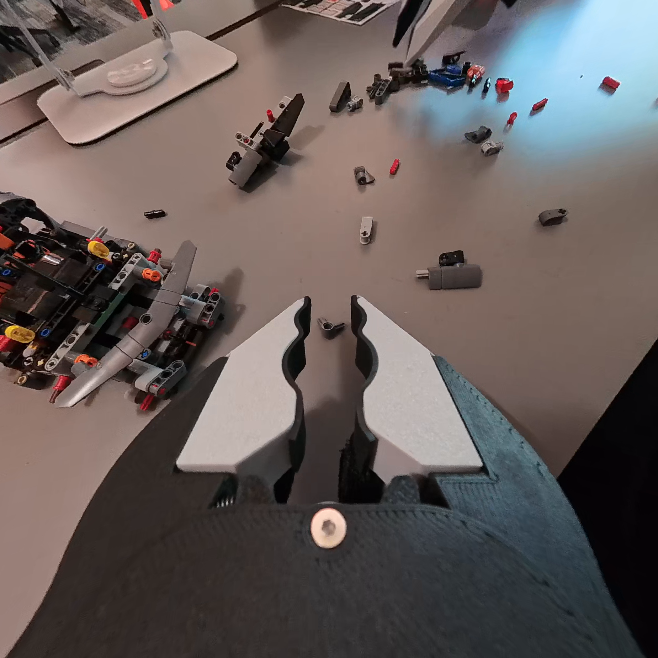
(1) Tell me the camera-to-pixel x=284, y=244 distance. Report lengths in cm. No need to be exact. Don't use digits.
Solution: Twenty-two centimetres.
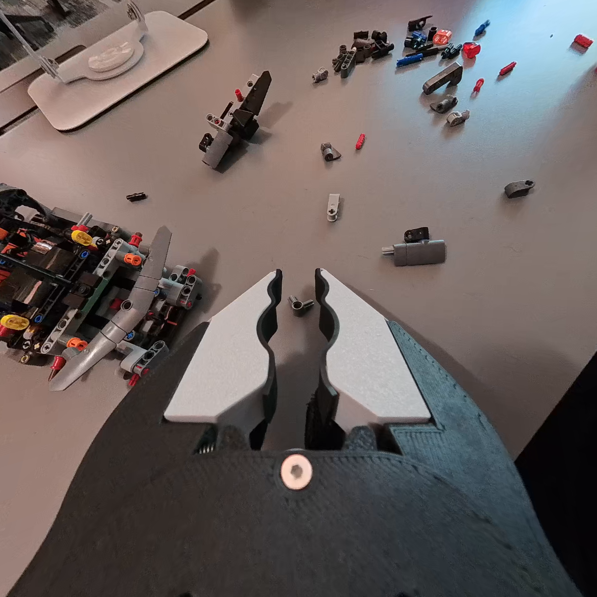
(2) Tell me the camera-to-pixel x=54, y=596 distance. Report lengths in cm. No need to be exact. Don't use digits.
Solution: Four centimetres.
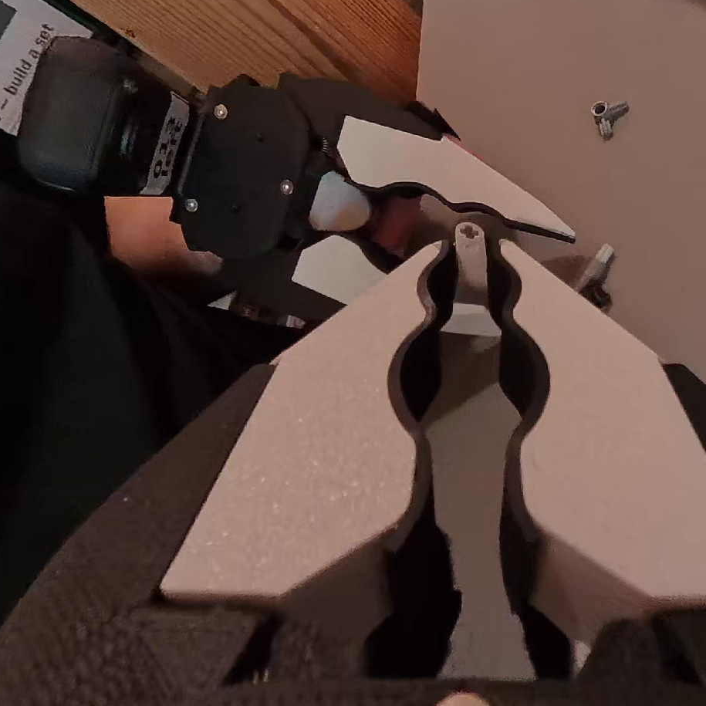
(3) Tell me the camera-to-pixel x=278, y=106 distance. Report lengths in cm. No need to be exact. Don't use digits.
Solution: Twenty-five centimetres.
